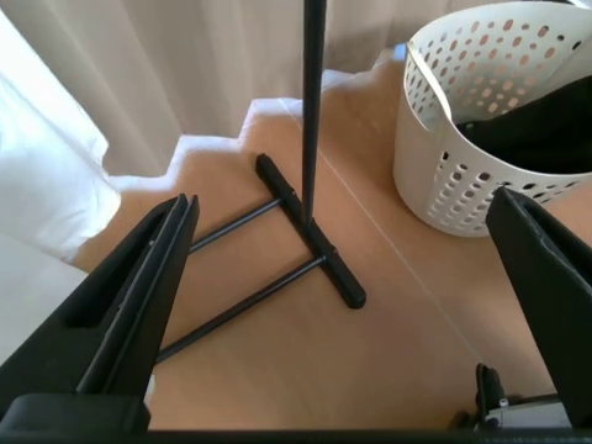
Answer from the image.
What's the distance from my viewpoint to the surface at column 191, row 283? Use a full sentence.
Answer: From where the picture was taken, the surface at column 191, row 283 is about 33.4 in away.
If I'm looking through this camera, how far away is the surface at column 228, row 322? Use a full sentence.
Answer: The estimated depth of the surface at column 228, row 322 from the camera is 32.0 in.
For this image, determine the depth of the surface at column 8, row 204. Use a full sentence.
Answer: The camera sees the surface at column 8, row 204 at a depth of 15.9 in.
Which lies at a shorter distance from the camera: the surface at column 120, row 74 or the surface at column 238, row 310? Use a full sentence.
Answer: Of the surface at column 120, row 74 and the surface at column 238, row 310, the lower depth value goes to the surface at column 120, row 74.
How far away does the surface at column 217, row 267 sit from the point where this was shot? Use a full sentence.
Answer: In this image, the depth of the surface at column 217, row 267 is roughly 34.0 in.
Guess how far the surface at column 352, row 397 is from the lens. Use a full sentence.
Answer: The surface at column 352, row 397 has a depth from the camera of 29.3 in.
